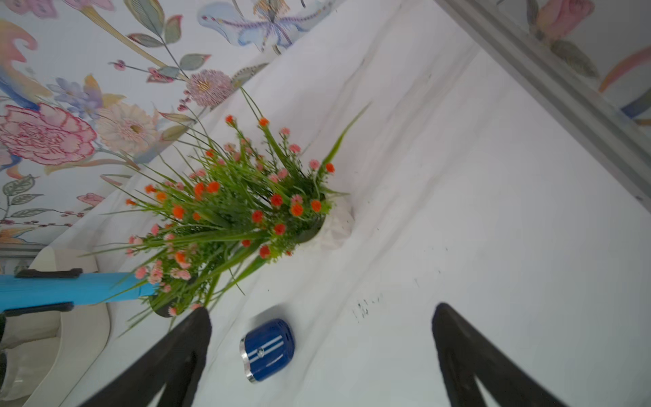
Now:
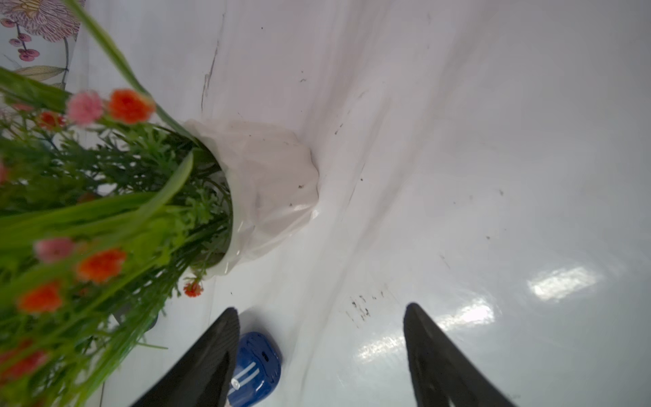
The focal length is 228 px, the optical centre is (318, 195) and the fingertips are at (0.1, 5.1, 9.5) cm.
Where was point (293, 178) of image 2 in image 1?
[345, 216]
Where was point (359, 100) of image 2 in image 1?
[383, 190]
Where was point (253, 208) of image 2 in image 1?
[331, 218]
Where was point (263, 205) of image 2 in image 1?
[335, 220]
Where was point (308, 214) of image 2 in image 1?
[343, 240]
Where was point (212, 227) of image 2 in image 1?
[313, 222]
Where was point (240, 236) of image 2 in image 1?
[324, 229]
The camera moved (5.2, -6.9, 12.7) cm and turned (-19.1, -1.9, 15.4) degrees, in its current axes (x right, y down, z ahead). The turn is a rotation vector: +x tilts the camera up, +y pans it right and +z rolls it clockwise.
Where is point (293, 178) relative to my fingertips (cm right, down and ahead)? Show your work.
In image 1: (345, 216)
Lens distortion: small
With the camera's turn undone = (345, 216) rotated by (19.1, 1.9, -15.4) degrees = (348, 130)
Disparity in x = 348 - 293 = 55 px
Pixels from centre = 348 - 318 = 30 px
Depth = (focal length * move right - pixels from centre * move ahead) / disparity = (228 * 5.2 - 30 * 12.7) / 55 = (1185.6 - 381) / 55 = 804.6 / 55 = 14.6 cm
Right of the camera = (x - centre x) * depth / focal length = (293 - 318) * 14.6 / 228 = -1.6 cm
Down from the camera = (y - centre y) * depth / focal length = (178 - 195) * 14.6 / 228 = -1.1 cm
Offset = (right, down, depth) - fingertips = (-1.6, -1.1, 14.6) - (0.1, 5.1, 9.5) = (-1.7, -6.2, 5.1) cm
Would the fingertips close on that exact spot? no
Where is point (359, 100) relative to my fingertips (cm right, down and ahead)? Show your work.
In image 1: (383, 190)
Lens distortion: small
With the camera's turn undone = (383, 190) rotated by (19.1, 1.9, -15.4) degrees = (382, 90)
Disparity in x = 382 - 359 = 23 px
Pixels from centre = 382 - 318 = 64 px
Depth = (focal length * move right - pixels from centre * move ahead) / disparity = (228 * 5.2 - 64 * 12.7) / 23 = (1185.6 - 812.8) / 23 = 372.8 / 23 = 16.2 cm
Right of the camera ≈ 3.0 cm
Down from the camera ≈ -6.2 cm
Offset = (right, down, depth) - fingertips = (3.0, -6.2, 16.2) - (0.1, 5.1, 9.5) = (2.9, -11.3, 6.7) cm
Would the fingertips close on that exact spot? no
